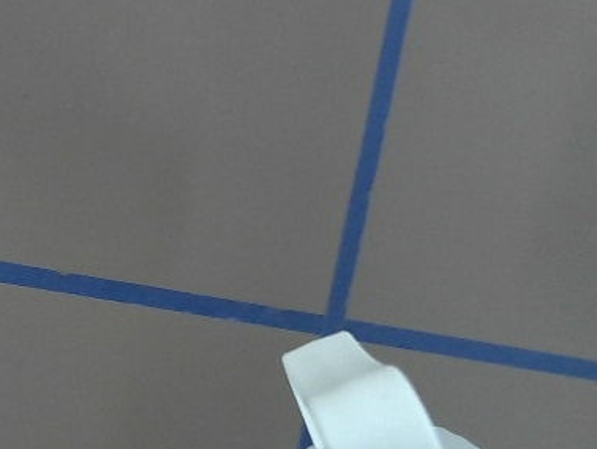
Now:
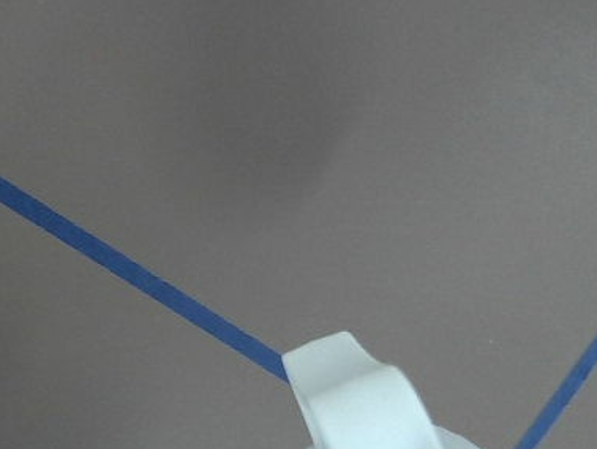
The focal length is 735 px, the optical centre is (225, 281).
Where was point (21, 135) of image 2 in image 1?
[552, 303]
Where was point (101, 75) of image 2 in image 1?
out of view
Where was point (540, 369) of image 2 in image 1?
out of view
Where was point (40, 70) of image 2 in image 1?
[550, 243]
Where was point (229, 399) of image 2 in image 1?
out of view
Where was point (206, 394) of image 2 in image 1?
out of view
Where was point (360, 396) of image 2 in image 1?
moved
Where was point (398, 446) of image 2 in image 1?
moved
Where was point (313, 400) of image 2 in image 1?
moved
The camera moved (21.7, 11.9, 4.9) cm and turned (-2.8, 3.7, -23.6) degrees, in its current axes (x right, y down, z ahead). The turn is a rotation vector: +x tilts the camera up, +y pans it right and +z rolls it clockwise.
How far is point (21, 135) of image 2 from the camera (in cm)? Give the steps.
Same point in image 1: (552, 303)
Lens distortion: small
Corrected for the turn = (552, 303) rotated by (2.8, -3.7, 23.6) degrees = (469, 384)
Shift in x = 469 - 21 = 448 px
Pixels from centre = 469 - 225 = 244 px
Depth = (focal length · move right - pixels from centre · move ahead) / shift = (735 · 21.7 - 244 · 4.9) / 448 = (15949.5 - 1195.6) / 448 = 14753.9 / 448 = 32.9 cm
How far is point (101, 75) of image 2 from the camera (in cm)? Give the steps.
Same point in image 1: out of view, so can't triangulate
Estimated depth ≈ 32.8 cm
